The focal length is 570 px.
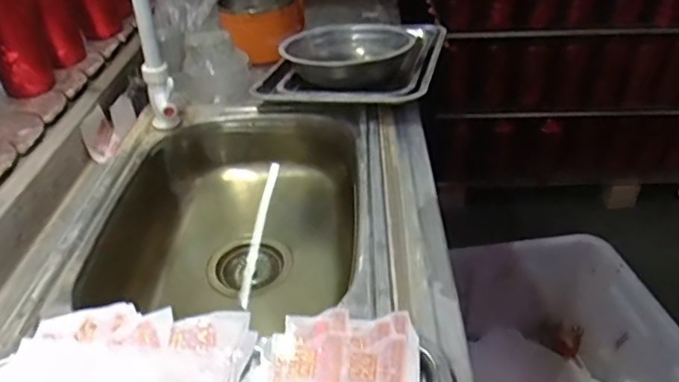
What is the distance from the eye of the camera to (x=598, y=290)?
1226 mm

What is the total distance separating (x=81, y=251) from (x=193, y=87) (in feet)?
1.183

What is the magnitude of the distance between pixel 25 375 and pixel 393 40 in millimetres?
717

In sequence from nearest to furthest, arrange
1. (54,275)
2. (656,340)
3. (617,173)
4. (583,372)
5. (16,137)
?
(54,275), (16,137), (656,340), (583,372), (617,173)

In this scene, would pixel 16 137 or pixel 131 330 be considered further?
pixel 16 137

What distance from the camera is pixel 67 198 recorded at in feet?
2.410

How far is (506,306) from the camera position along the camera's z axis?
1294 mm

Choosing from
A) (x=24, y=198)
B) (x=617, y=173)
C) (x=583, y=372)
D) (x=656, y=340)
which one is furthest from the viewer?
(x=617, y=173)

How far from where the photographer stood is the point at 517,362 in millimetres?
1264

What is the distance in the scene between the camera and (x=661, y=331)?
105.5 centimetres

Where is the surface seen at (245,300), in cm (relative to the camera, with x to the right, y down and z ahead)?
(-11.5, 13.3, 68.8)

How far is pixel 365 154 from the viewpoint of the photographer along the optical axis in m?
0.725

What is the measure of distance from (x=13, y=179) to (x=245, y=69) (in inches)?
14.45

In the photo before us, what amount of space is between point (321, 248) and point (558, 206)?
4.052ft

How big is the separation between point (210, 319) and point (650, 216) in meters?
1.686

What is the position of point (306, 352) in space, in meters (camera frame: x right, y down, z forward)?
(-0.027, 0.131, 0.459)

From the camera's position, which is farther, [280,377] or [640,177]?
[640,177]

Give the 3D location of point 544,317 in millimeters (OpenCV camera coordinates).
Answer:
(473, 292, 1306)

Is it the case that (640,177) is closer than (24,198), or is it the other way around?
(24,198)

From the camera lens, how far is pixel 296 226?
76.4 centimetres

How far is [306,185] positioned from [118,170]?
0.250m

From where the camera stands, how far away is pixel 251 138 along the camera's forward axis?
2.769 ft

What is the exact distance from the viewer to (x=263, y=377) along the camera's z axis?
44.6 centimetres
